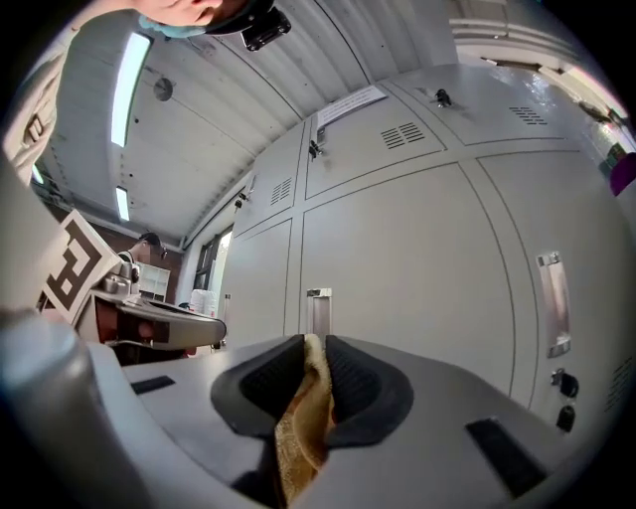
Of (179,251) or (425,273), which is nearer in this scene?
(425,273)

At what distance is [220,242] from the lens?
2720 millimetres

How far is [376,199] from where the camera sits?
197 mm

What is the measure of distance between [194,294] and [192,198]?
1.929 meters

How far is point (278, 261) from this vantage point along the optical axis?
0.903ft

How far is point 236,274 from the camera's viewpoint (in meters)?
0.360

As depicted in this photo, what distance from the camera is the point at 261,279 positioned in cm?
29.0

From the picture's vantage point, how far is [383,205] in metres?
0.188

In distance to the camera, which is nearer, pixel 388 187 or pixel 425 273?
pixel 425 273

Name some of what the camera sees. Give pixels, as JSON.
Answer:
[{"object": "yellow cloth", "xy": [302, 426]}]

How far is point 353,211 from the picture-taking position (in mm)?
213

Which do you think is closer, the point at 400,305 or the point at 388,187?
the point at 400,305

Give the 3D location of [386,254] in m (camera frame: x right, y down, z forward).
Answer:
(0.081, -0.004, 0.169)

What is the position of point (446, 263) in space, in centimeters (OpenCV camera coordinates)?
(13.4, 0.5, 12.8)

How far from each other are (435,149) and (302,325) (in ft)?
1.080

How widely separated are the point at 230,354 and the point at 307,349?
62 millimetres

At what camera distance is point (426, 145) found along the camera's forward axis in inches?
6.66

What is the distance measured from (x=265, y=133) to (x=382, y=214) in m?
1.799
